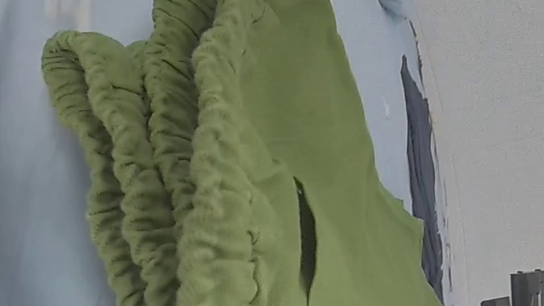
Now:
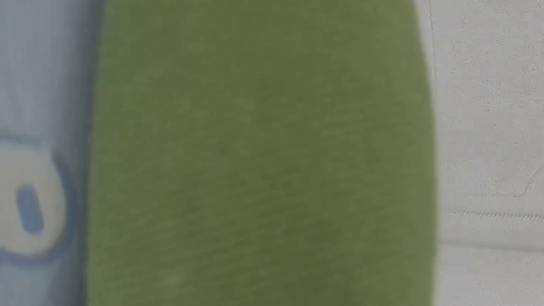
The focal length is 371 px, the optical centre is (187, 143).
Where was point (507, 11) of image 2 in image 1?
[518, 178]
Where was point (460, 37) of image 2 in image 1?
[481, 204]
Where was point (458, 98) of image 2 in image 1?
[484, 255]
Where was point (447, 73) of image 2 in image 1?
[473, 235]
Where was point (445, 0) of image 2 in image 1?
[468, 174]
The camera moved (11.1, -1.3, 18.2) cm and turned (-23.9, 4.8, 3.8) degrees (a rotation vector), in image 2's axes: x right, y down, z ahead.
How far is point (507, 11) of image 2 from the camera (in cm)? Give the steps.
In image 1: (518, 178)
Lens distortion: too large to triangulate
Depth by eye ≈ 61.1 cm
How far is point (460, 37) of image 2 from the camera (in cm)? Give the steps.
In image 1: (481, 204)
Lens distortion: too large to triangulate
Depth by eye ≈ 68.5 cm
